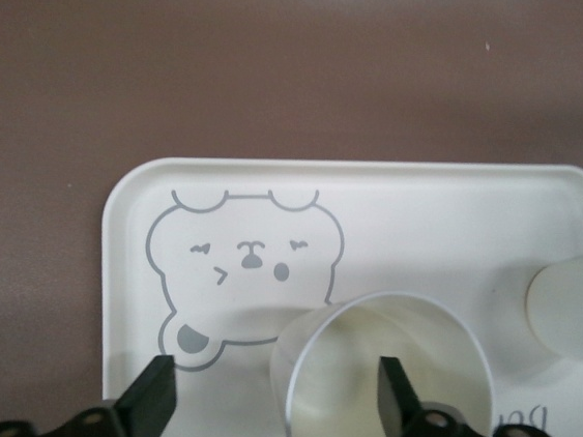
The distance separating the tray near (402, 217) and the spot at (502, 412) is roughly 12.6cm.
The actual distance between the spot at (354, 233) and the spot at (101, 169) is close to 13.5cm.
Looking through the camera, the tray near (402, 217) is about 23.0cm away.
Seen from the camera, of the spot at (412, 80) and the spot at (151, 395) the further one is the spot at (412, 80).
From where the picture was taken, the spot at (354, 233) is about 22.2cm away.
